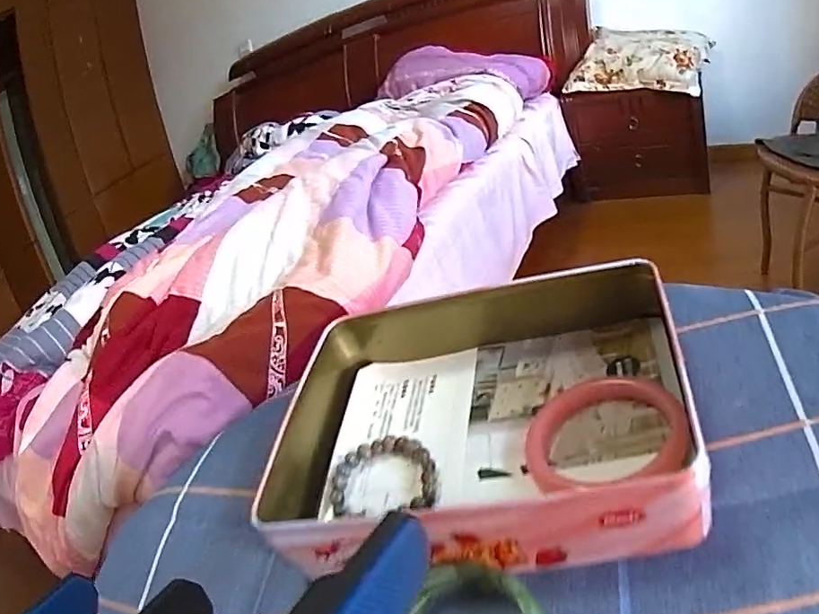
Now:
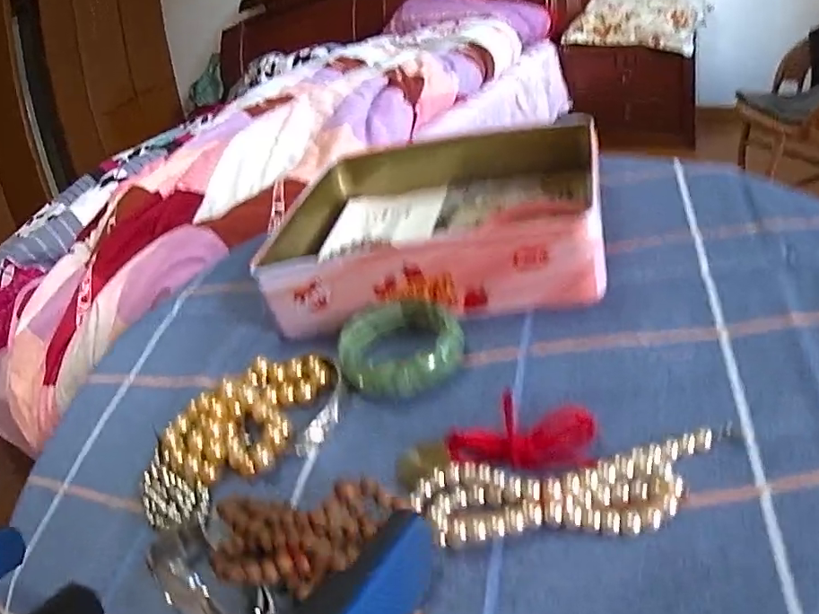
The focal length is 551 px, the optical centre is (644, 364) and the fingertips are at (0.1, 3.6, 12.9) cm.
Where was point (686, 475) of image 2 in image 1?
out of view
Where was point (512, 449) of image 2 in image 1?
out of view
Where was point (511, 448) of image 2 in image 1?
out of view
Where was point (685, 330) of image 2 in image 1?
out of view
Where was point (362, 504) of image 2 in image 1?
out of view
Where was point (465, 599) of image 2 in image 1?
out of view
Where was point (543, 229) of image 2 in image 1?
[635, 483]
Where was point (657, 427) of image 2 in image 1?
out of view
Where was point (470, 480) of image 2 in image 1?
out of view
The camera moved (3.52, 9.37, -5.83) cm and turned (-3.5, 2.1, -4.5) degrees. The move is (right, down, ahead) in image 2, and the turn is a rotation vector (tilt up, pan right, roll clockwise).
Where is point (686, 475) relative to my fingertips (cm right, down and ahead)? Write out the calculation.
Match in image 1: out of view, so can't triangulate
Depth ≈ 19.4 cm
Right of the camera = (x − centre x) × depth / focal length = (686 − 644) × 19.4 / 551 = 1.5 cm
Down from the camera = (y − centre y) × depth / focal length = (475 − 364) × 19.4 / 551 = 3.9 cm
Offset = (right, down, depth) − fingertips = (1.5, 3.9, 19.4) − (0.1, 3.6, 12.9) = (1.4, 0.3, 6.5) cm
Would the fingertips close on that exact spot? no
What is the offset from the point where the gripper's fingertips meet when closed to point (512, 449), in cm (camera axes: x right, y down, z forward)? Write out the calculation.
Match in image 1: out of view, so can't triangulate
Depth ≈ 19.7 cm
Right of the camera = (x − centre x) × depth / focal length = (512 − 644) × 19.7 / 551 = -4.7 cm
Down from the camera = (y − centre y) × depth / focal length = (449 − 364) × 19.7 / 551 = 3.0 cm
Offset = (right, down, depth) − fingertips = (-4.7, 3.0, 19.7) − (0.1, 3.6, 12.9) = (-4.8, -0.6, 6.8) cm
Would the fingertips close on that exact spot? no
